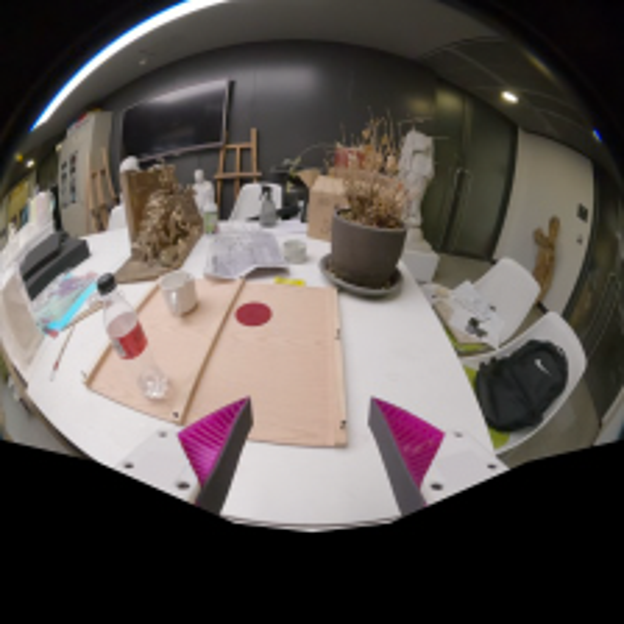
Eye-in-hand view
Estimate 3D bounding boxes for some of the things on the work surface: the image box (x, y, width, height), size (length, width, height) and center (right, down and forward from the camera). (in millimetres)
- wooden board: [187, 284, 161, 164], [439, 273, 20], [-75, 64, 512] mm

